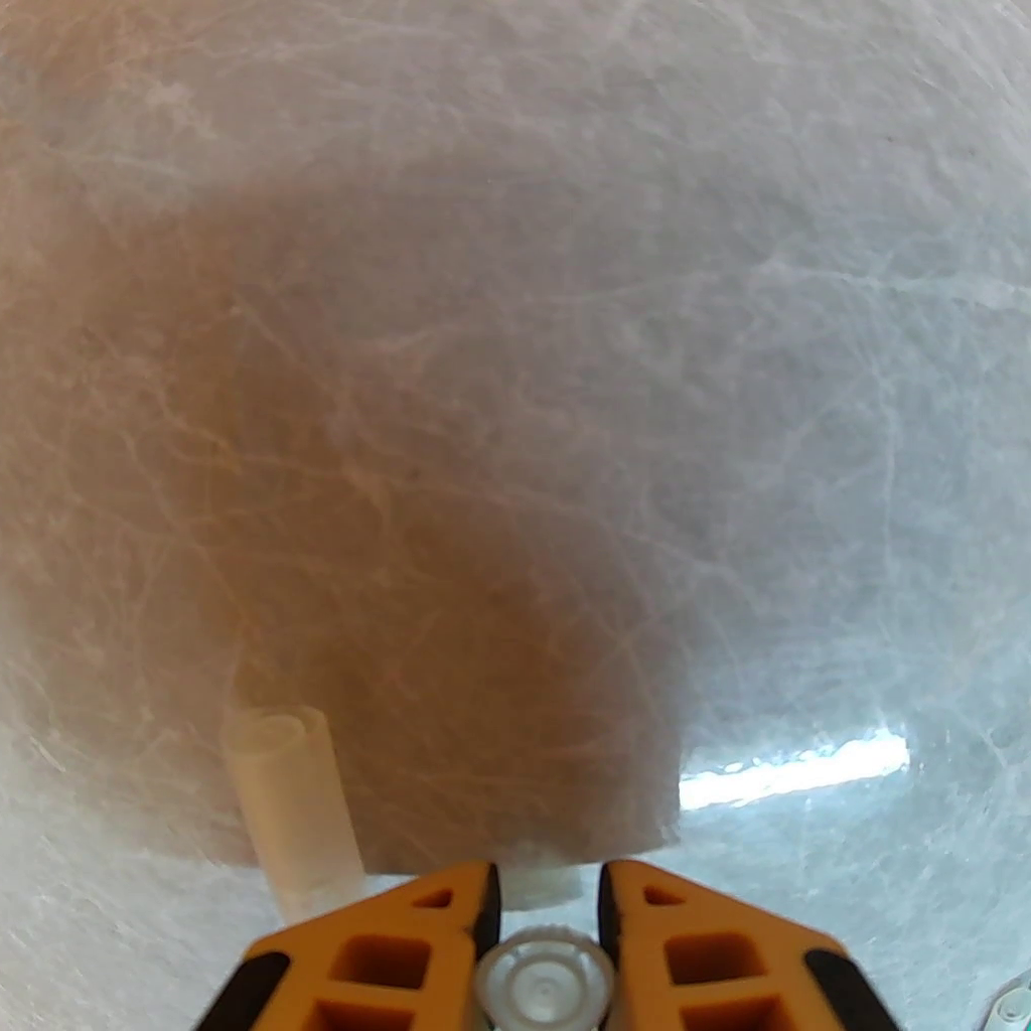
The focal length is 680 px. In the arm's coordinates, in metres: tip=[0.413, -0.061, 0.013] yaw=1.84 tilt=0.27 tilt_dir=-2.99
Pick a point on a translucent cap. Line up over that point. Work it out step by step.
Translucent cap: at (549, 979)
Going straight down, the gripper lands at: (495, 853)
Offset right in the picture ≈ 0.005 m
Offset up in the picture ≈ 0.003 m
Picture right, in the arm's axes = (cos(yaw), sin(yaw)) = (cos(1.84), sin(1.84)) = (-0.266, 0.964)
Picture up, in the arm's axes = (-sin(yaw), cos(yaw)) = (-0.964, -0.266)
Move = offset right × picture right + offset up × picture up = 0.005 × (-0.266, 0.964) + 0.003 × (-0.964, -0.266) = (-0.004, 0.004) m
New position = tip + move = (0.413, -0.061) + (-0.004, 0.004) = (0.409, -0.057) m
Distance to move = √((-0.004)² + 0.004²) = 0.006 m
Lined up to begin with (within 0.02 m)? 0.006 < 0.02, so yes
